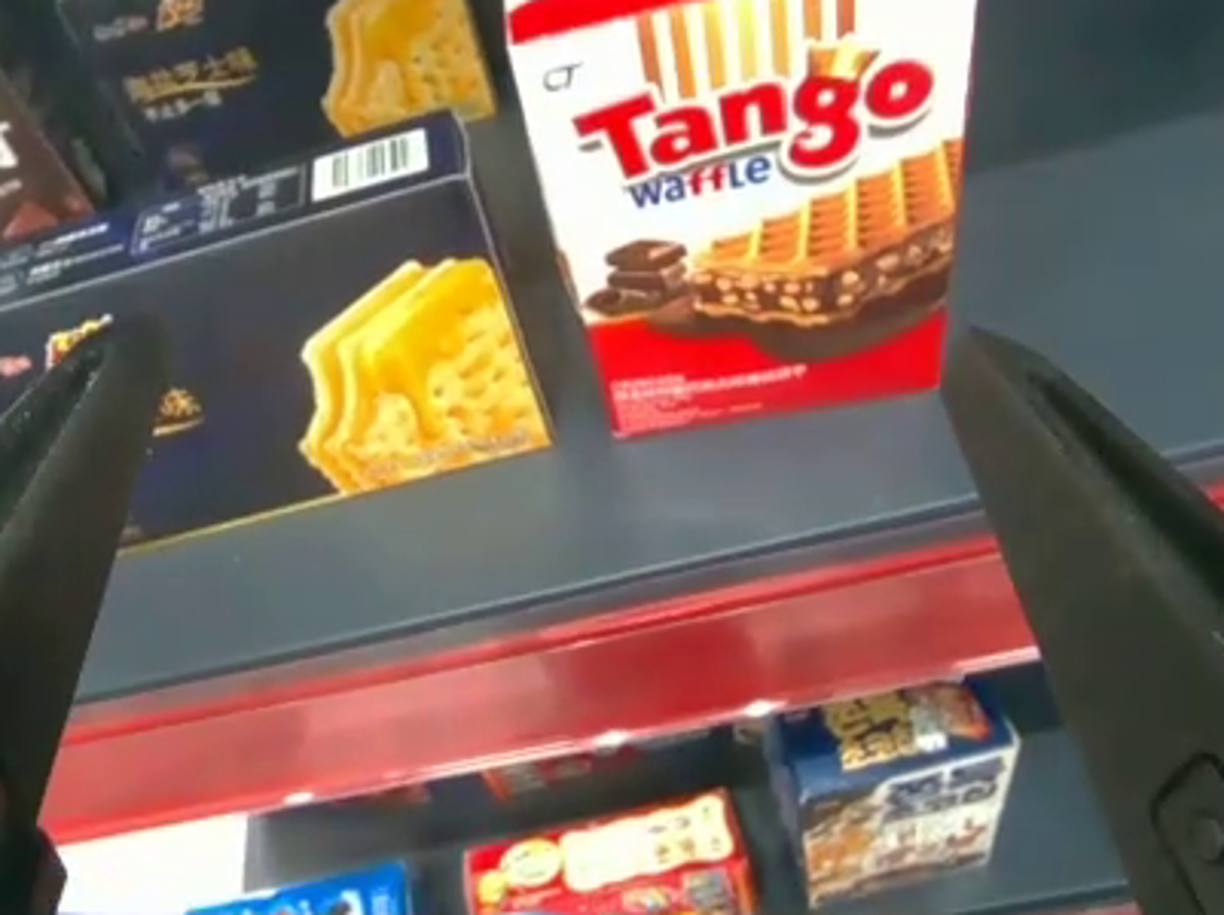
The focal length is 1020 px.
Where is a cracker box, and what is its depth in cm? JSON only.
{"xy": [737, 38], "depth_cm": 21.5}
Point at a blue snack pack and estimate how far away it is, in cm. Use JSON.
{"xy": [364, 898], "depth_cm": 56.2}
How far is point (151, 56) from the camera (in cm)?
41.2
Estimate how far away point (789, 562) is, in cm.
27.1
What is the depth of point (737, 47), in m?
0.22
